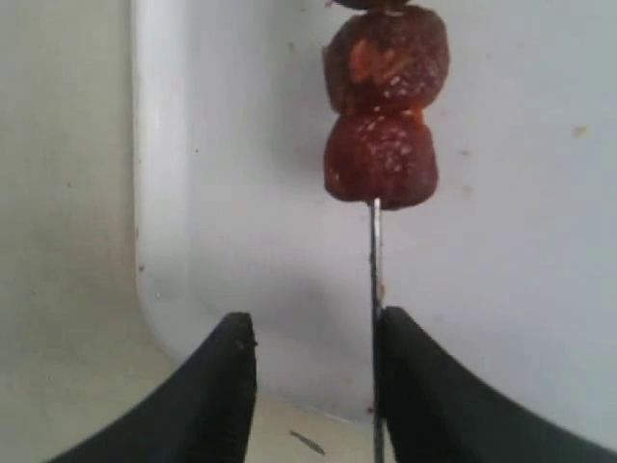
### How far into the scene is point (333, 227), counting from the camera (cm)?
about 14.8 centimeters

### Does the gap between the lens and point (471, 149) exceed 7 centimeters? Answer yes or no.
yes

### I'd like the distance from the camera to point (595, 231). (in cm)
about 11.3 centimeters

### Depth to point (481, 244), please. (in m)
about 0.126 meters

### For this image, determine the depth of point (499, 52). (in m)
about 0.119 meters

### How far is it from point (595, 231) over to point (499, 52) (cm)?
about 4.9 centimeters

